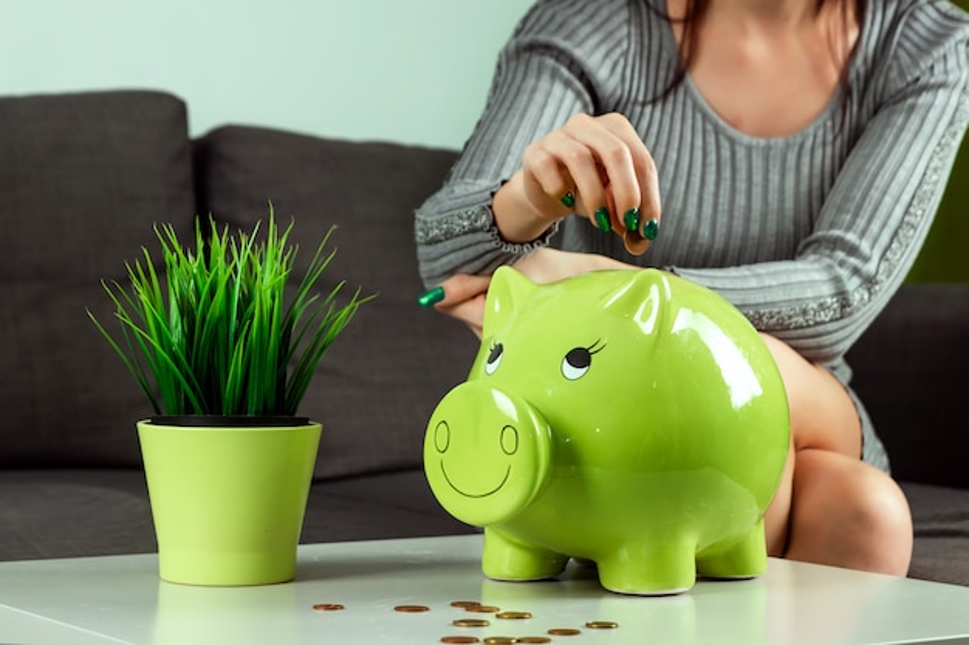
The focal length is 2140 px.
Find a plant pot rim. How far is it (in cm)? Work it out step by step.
Pixel: (229, 421)
Opposite edges: (147, 419), (311, 421)
Size in the image = √((311 − 147)² + (421 − 419)²) = 164 px
Real size ≈ 11.8 cm
Distance from the camera = focal length × real size / size in the image = 2140 × 11.8 / 164 = 154.0 cm
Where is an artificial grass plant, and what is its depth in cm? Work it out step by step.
Pixel: (225, 324)
Opposite edges: (101, 333), (367, 299)
Size in the image = √((367 − 101)² + (333 − 299)²) = 268 px
Real size ≈ 19.9 cm
Distance from the camera = focal length × real size / size in the image = 2140 × 19.9 / 268 = 158.9 cm
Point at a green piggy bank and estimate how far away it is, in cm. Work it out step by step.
Pixel: (613, 432)
Opposite edges: (434, 413), (784, 453)
Size in the image = √((784 − 434)² + (453 − 413)²) = 352 px
Real size ≈ 25.2 cm
Distance from the camera = focal length × real size / size in the image = 2140 × 25.2 / 352 = 153.2 cm
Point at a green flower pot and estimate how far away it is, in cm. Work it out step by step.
Pixel: (228, 500)
Opposite edges: (158, 542), (318, 444)
Size in the image = √((318 − 158)² + (542 − 444)²) = 188 px
Real size ≈ 13.5 cm
Distance from the camera = focal length × real size / size in the image = 2140 × 13.5 / 188 = 153.7 cm
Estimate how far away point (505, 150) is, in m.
2.367
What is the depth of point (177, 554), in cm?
155.5
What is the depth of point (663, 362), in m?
1.519
